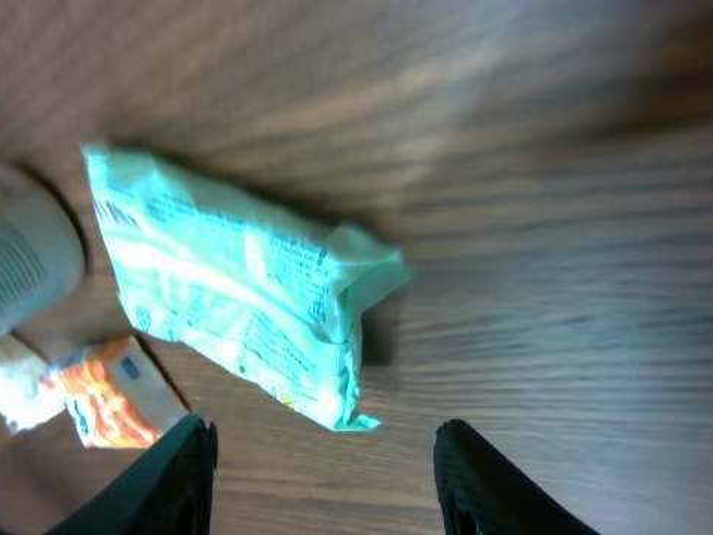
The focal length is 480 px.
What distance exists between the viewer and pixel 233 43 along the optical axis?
0.135m

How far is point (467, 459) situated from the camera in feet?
0.252

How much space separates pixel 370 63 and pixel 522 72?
0.037 metres

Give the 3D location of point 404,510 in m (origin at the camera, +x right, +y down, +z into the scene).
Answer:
(0.021, 0.108, 0.215)

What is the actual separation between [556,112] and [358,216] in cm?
6.1

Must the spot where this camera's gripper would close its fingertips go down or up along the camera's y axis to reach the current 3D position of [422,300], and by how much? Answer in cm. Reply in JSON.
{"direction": "up", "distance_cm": 2.4}

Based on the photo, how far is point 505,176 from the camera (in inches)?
4.84

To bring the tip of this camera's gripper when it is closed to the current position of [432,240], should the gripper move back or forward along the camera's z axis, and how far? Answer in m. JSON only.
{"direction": "forward", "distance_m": 0.046}

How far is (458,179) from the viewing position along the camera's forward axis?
5.05 inches

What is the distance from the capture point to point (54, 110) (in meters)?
0.180

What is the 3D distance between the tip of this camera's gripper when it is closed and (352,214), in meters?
0.073

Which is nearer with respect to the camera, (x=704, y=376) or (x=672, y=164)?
(x=672, y=164)

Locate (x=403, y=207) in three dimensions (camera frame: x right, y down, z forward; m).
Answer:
(0.013, -0.017, 0.139)

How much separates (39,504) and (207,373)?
17.38 inches

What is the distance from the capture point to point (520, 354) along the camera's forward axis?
148 millimetres

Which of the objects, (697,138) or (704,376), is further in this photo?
(704,376)

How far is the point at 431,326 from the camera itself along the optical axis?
157mm

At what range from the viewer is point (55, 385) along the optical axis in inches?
9.99

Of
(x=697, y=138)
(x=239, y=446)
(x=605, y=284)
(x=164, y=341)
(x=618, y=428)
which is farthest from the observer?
(x=239, y=446)

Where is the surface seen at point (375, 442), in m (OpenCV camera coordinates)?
(0.008, 0.072, 0.200)

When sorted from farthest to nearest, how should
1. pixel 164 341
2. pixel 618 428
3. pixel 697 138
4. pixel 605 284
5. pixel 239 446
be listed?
pixel 239 446
pixel 164 341
pixel 618 428
pixel 605 284
pixel 697 138

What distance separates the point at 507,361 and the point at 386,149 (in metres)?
0.075

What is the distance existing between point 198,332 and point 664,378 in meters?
0.147

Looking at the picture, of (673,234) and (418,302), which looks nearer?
(673,234)

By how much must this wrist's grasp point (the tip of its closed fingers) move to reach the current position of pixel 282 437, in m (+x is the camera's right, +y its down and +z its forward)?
(-0.031, 0.047, 0.133)

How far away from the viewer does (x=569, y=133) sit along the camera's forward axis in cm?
11.2
